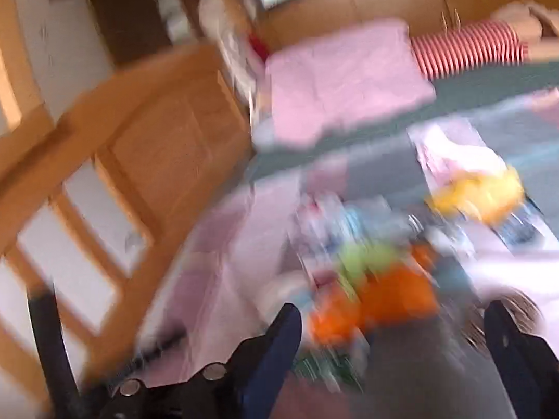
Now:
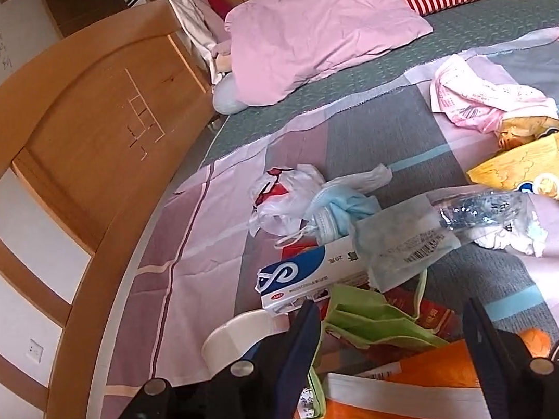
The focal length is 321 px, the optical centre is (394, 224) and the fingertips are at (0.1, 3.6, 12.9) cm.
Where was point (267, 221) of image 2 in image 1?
[302, 227]
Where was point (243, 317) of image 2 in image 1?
[286, 278]
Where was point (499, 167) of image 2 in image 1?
[444, 200]
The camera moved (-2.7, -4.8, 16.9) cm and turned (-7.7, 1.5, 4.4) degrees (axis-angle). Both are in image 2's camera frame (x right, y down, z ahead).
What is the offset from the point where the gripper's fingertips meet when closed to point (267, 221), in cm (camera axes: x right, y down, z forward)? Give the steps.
Match in image 1: (302, 227)
Lens distortion: small
Without the rotation = (302, 227) rotated by (7.7, -1.5, -4.4) degrees = (291, 191)
Shift in y = 191 - 221 = -30 px
Pixels from centre = 191 - 224 = -33 px
Depth = (focal length * move down - pixels from centre * move ahead) / shift = (321 * (-4.8) - (-33) * 16.9) / (-30) = (-1540.8 - (-557.7)) / (-30) = -983.1 / (-30) = 32.8 cm
Right of the camera ≈ -13.7 cm
Down from the camera ≈ -0.4 cm
Offset = (right, down, depth) - fingertips = (-13.7, -0.4, 32.8) - (0.1, 3.6, 12.9) = (-13.8, -4.0, 19.9) cm
Between the fingers? no
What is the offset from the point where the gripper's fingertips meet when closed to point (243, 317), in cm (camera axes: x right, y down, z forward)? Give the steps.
Match in image 1: (286, 278)
Lens distortion: too large to triangulate
Depth by eye ≈ 23.7 cm
Right of the camera ≈ -12.5 cm
Down from the camera ≈ 7.7 cm
Offset = (right, down, depth) - fingertips = (-12.5, 7.7, 23.7) - (0.1, 3.6, 12.9) = (-12.6, 4.1, 10.8) cm
Between the fingers? no
